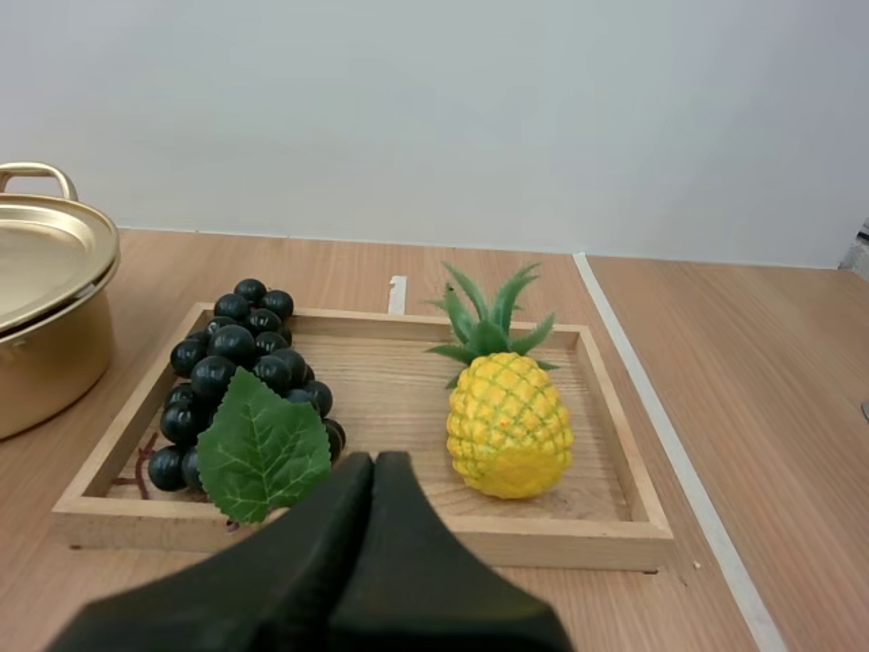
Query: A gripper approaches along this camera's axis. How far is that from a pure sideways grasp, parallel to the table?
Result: roughly 35°
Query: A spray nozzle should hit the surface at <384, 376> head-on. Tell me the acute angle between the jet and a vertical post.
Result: roughly 0°
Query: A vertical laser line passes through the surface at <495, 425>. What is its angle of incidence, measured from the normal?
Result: roughly 39°
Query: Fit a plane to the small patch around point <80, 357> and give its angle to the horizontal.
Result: roughly 78°
